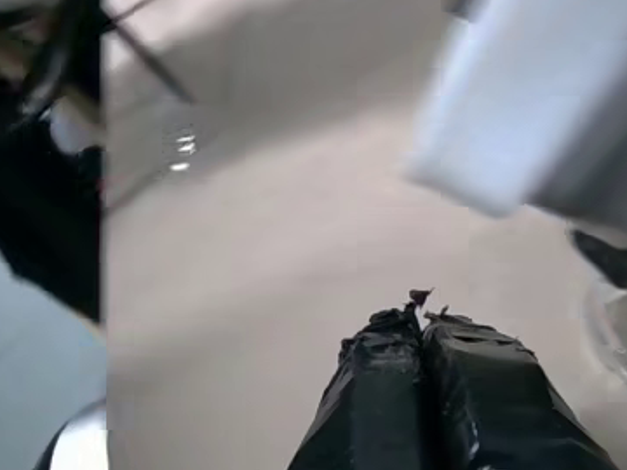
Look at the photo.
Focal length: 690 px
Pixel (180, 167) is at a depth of 212 mm.
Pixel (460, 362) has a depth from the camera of 72 mm.
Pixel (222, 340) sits 163 mm from the camera.
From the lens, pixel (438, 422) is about 68 mm away.
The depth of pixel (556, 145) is 60 mm.
